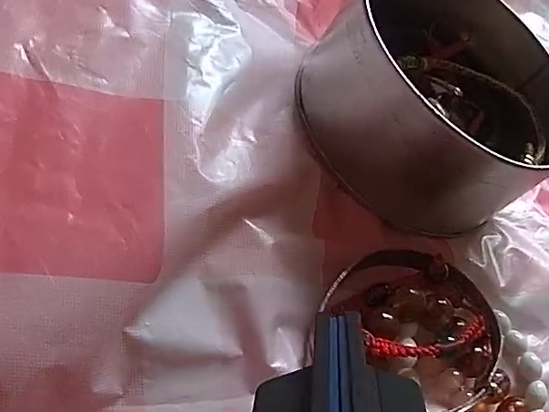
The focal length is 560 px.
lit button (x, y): No lit button visible.
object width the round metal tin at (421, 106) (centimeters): 8.6
